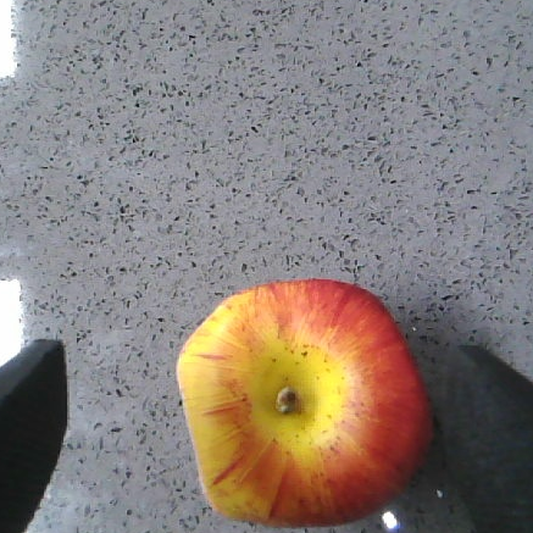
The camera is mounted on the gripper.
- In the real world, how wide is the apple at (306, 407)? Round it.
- 0.06 m.
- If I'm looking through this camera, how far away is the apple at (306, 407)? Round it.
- 0.15 m.
